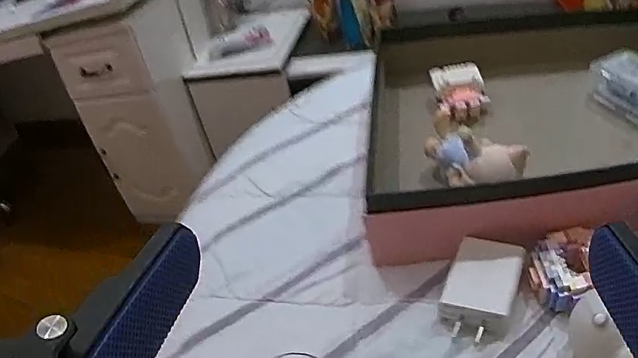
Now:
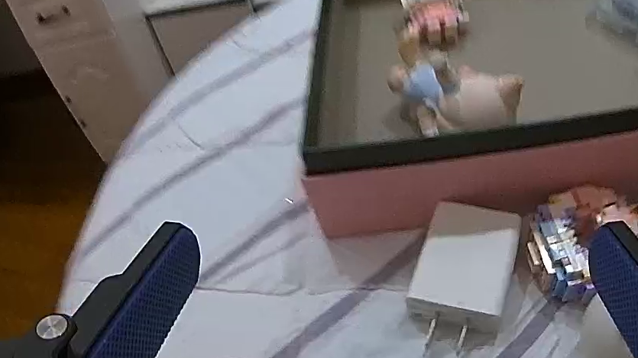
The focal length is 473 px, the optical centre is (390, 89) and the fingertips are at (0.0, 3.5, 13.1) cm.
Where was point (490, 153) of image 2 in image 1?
[503, 199]
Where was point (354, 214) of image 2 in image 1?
[399, 246]
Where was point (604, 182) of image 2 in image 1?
[590, 224]
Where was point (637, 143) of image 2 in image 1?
[619, 192]
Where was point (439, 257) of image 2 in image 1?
[463, 275]
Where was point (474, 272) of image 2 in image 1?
[489, 285]
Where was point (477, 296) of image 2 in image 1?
[492, 303]
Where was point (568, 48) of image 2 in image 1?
[569, 123]
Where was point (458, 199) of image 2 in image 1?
[478, 235]
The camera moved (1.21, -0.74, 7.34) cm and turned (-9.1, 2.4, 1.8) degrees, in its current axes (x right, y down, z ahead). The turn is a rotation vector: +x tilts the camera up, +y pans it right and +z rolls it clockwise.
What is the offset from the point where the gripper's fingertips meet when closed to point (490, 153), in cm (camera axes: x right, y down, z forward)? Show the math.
In image 1: (503, 199)
Lens distortion: too large to triangulate
Depth by eye ≈ 18.6 cm
Right of the camera = (x − centre x) × depth ÷ focal length = (490 − 390) × 18.6 ÷ 473 = 3.9 cm
Down from the camera = (y − centre y) × depth ÷ focal length = (153 − 89) × 18.6 ÷ 473 = 2.5 cm
From the fingertips = (right, down, depth) − fingertips = (3.9, 2.5, 18.6) − (0.0, 3.5, 13.1) = (3.9, -1.0, 5.5) cm
Between the fingers? no
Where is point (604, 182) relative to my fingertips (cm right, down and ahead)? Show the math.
In image 1: (590, 224)
Lens distortion: too large to triangulate
Depth by eye ≈ 20.1 cm
Right of the camera ≈ 10.0 cm
Down from the camera ≈ 4.3 cm
From the fingertips = (right, down, depth) − fingertips = (10.0, 4.3, 20.1) − (0.0, 3.5, 13.1) = (10.0, 0.8, 7.0) cm
Between the fingers? no
